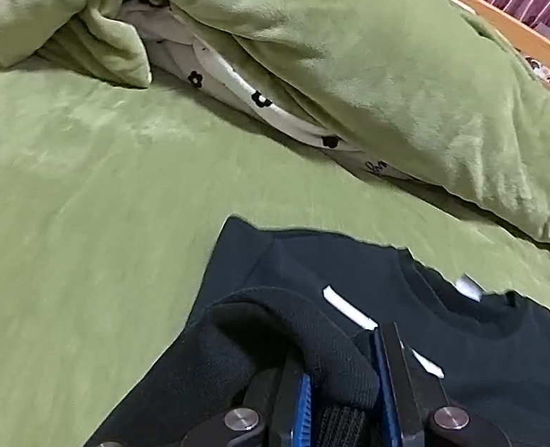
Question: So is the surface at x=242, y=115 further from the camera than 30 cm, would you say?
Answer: Yes

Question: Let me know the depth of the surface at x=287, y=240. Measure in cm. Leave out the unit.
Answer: 41.7

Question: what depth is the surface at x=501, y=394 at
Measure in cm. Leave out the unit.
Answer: 34.0

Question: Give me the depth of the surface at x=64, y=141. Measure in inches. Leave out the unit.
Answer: 16.9

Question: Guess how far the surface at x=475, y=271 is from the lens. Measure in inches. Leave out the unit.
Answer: 18.9

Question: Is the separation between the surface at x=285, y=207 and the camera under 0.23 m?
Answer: No

